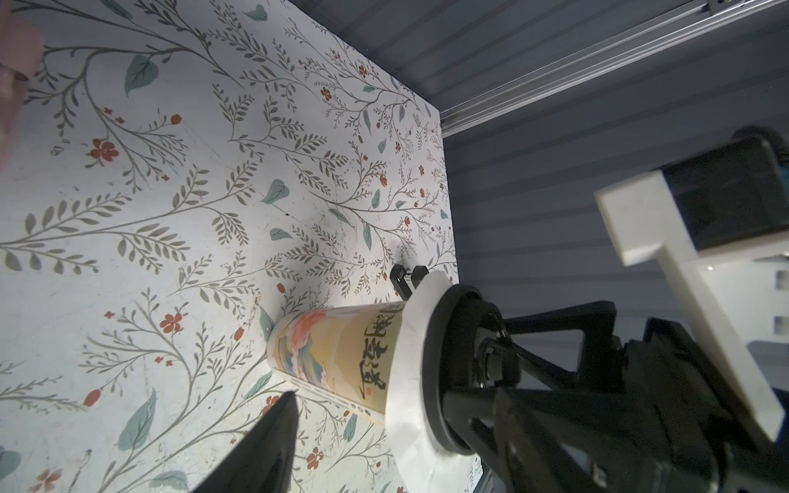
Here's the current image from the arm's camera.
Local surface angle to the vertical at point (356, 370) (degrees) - 1 deg
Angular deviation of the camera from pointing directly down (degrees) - 53 deg
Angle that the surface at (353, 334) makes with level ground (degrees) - 87 deg
